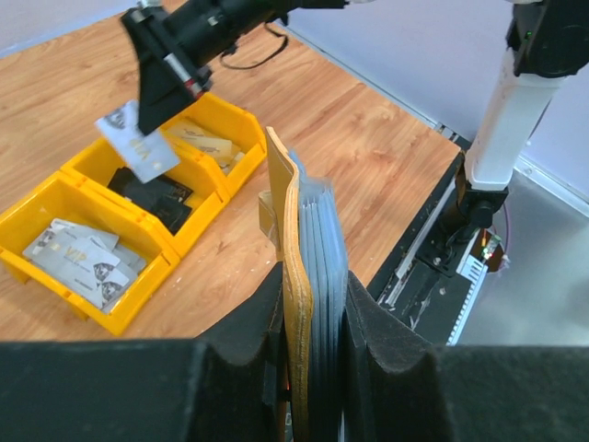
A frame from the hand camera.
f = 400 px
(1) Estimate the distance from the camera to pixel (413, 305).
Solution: 59.5 cm.
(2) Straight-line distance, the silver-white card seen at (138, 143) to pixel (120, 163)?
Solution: 15.4 cm.
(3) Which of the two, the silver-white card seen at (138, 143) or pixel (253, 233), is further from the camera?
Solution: Pixel (253, 233).
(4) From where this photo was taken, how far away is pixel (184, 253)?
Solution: 53.7 cm.
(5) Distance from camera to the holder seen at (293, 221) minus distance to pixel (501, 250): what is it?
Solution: -57.5 cm.
